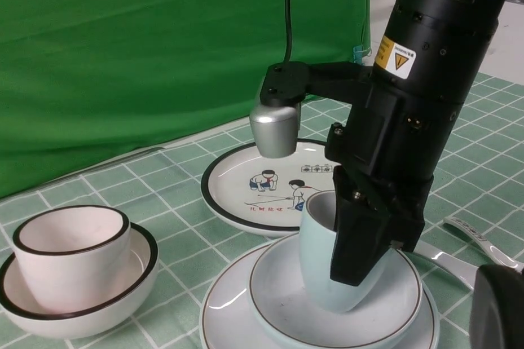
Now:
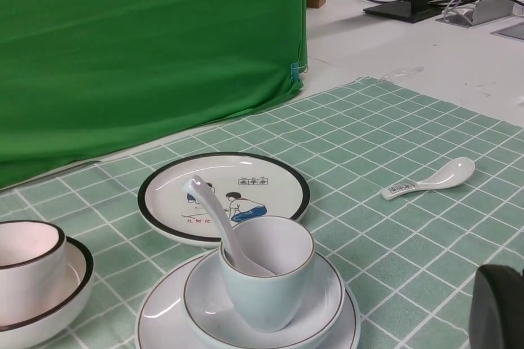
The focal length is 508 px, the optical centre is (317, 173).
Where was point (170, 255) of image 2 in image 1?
[234, 243]
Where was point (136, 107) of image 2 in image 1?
[198, 93]
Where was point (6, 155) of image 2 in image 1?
[73, 141]
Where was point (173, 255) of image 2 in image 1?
[237, 244]
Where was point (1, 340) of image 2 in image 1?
[66, 327]
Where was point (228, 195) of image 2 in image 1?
[291, 182]
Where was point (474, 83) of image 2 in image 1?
out of view
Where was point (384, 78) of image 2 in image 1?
hidden
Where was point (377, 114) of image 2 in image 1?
hidden
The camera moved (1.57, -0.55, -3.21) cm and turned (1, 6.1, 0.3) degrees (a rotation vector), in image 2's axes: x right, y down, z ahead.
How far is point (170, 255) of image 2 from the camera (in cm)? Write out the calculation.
Match in image 1: (234, 243)
Lens distortion: small
With the camera's turn undone = (234, 243) rotated by (-1, -6.1, -0.3) degrees = (177, 254)
Parallax in x = 177 - 170 = 7 px, too small to triangulate
Depth ≈ 51.3 cm
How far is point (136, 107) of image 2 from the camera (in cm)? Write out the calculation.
Match in image 1: (198, 93)
Lens distortion: small
With the camera's turn undone = (198, 93) rotated by (-1, -6.1, -0.3) degrees = (139, 100)
Parallax in y = 100 - 107 = -7 px, too small to triangulate
Depth ≈ 69.5 cm
